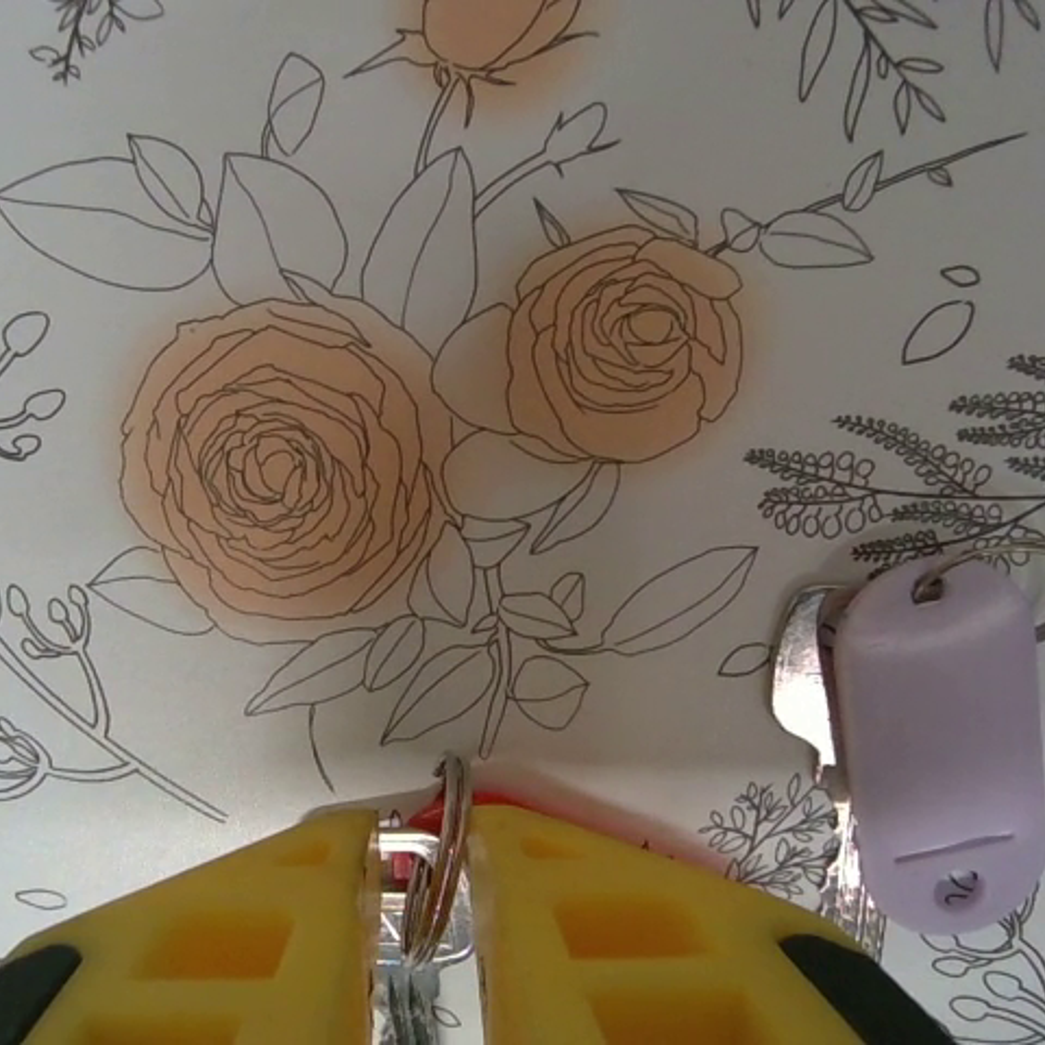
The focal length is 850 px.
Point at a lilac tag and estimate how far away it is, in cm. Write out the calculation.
Location: (932, 730)
Edges: (840, 754), (1042, 740)
Apparent size = √((1042 − 840)² + (754 − 740)²) = 202 px
Physical size ≈ 2.3 cm
Distance = focal length × physical size ÷ apparent size = 850 × 2.3 ÷ 202 = 9.7 cm
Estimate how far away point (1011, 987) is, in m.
0.108
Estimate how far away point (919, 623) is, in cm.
9.4
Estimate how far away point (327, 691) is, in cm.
10.6
